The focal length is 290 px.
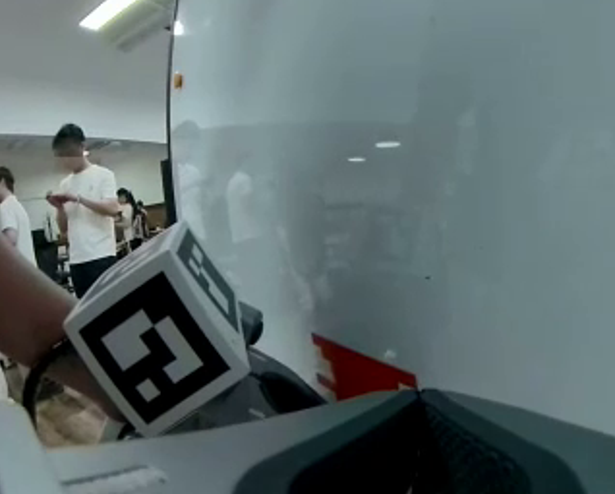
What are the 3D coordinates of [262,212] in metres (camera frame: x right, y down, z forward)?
(-0.043, -0.032, 0.284)

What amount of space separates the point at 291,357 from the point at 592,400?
0.266m

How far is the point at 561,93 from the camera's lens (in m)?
0.069

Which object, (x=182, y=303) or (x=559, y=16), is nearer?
(x=559, y=16)

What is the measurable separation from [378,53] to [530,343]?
165 millimetres

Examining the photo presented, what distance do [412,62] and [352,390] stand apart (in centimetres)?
22.6

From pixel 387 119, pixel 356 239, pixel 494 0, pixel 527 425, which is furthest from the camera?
pixel 356 239

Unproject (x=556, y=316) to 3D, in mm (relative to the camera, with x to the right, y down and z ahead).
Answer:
(95, 30, 85)

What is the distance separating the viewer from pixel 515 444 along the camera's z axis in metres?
0.051

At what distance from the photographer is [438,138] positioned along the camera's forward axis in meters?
0.117

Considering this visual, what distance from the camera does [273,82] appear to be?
0.756ft

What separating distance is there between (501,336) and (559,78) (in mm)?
113

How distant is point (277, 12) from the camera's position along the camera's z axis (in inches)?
8.46

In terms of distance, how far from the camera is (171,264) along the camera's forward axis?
13.2cm

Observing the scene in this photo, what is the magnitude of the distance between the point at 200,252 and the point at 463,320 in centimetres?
14.9

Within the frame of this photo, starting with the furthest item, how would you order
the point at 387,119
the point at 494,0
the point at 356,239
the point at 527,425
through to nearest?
the point at 356,239, the point at 387,119, the point at 494,0, the point at 527,425

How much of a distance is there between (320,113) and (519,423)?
0.637ft

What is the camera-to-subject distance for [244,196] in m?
0.314

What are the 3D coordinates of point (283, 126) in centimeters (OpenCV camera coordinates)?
(-2.2, -9.2, 22.7)

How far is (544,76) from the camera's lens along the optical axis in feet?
0.238

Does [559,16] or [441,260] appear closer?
[559,16]

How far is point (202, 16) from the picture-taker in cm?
39.0

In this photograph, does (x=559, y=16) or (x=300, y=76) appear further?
(x=300, y=76)
